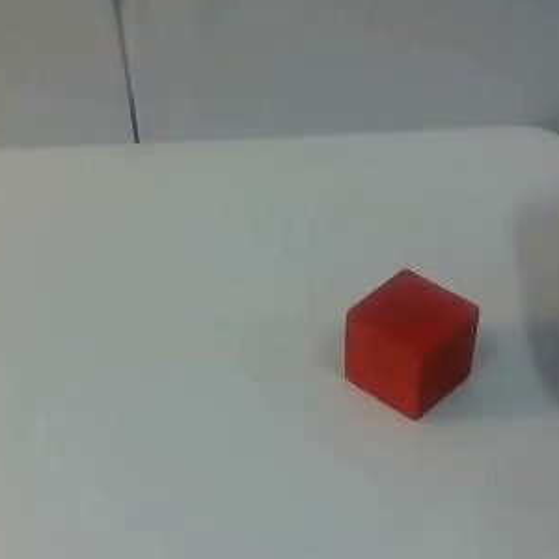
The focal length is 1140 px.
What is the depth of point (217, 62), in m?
0.753
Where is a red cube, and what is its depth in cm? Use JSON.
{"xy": [410, 334], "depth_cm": 56.7}
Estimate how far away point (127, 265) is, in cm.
70.0
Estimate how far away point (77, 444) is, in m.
0.594
